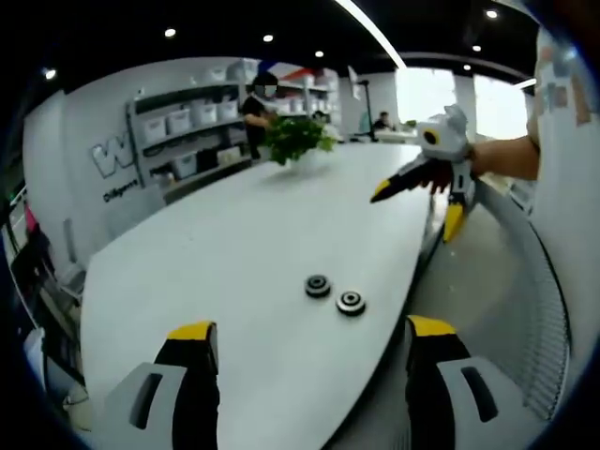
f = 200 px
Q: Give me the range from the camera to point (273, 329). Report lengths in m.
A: Around 0.268 m
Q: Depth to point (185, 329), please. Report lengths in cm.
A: Around 8.8 cm
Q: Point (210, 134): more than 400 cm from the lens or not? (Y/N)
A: N
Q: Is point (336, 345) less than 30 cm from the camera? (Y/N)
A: Y
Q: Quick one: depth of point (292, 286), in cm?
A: Around 34.3 cm
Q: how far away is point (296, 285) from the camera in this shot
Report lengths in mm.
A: Around 343 mm
